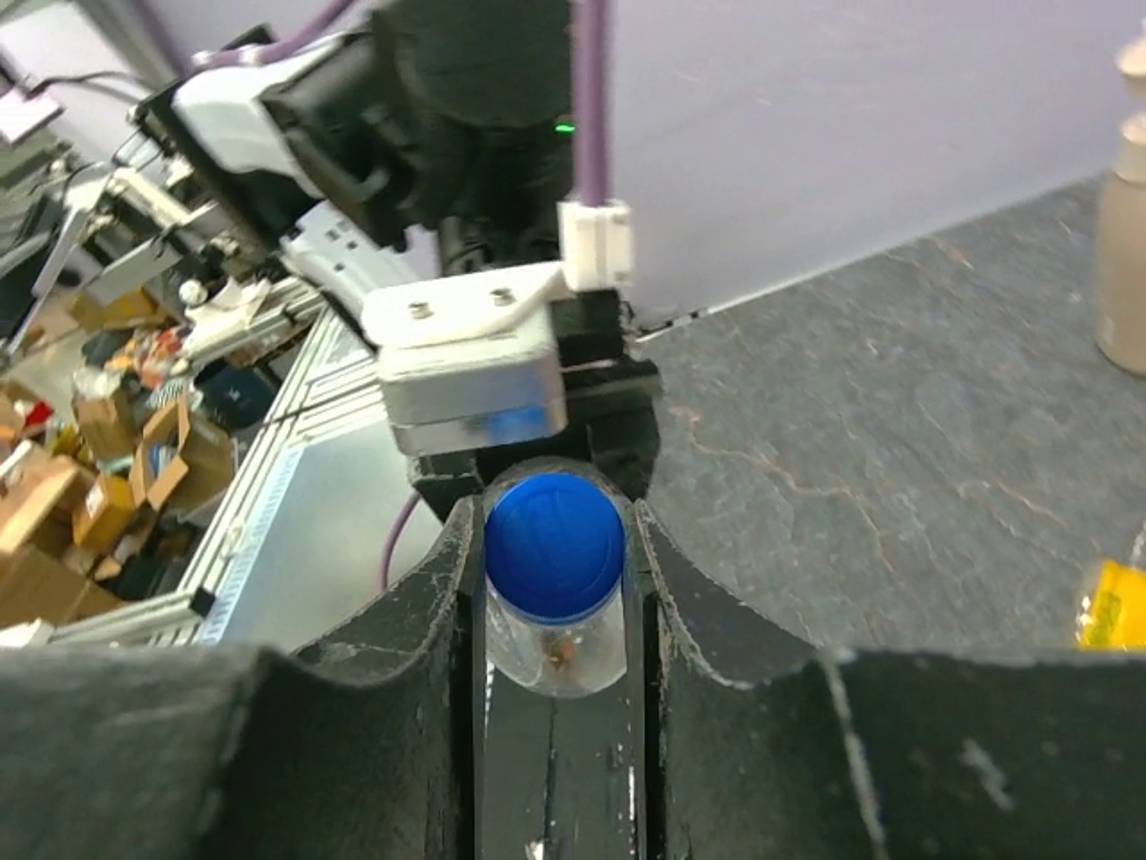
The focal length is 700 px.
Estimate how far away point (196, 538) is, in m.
2.558
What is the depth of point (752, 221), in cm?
74.5
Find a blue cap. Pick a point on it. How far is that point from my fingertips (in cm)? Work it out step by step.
Where the fingertips would meet: at (559, 515), depth ≈ 14.9 cm
Blue cap: at (555, 529), depth ≈ 12.9 cm
Forward = object depth − fingertip depth = 12.9 − 14.9 = -2.0 cm
Right of the fingertips ≈ 0.0 cm
Down from the fingertips ≈ 0.0 cm
Distance = √(forward² + right² + down²) = √((-2.0)² + 0.0² + 0.0²) = 2.0 cm
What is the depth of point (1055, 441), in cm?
46.7
